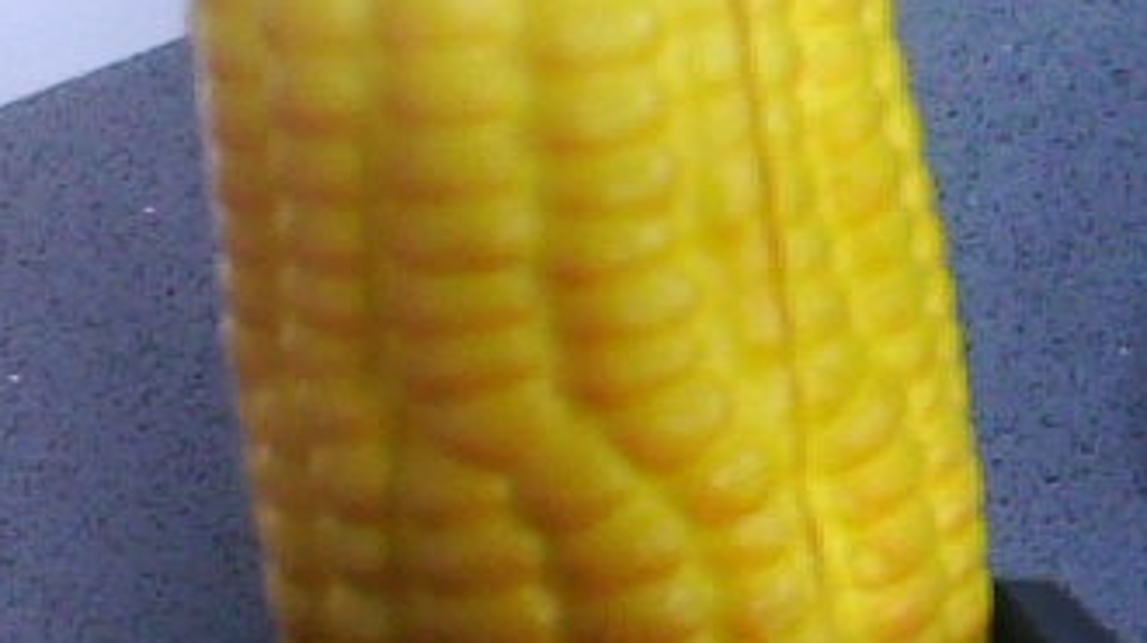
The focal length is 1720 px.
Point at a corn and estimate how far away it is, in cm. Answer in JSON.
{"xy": [596, 349], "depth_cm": 8.7}
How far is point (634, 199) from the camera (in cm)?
8.6
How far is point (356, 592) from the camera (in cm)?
9.2
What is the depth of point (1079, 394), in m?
0.486
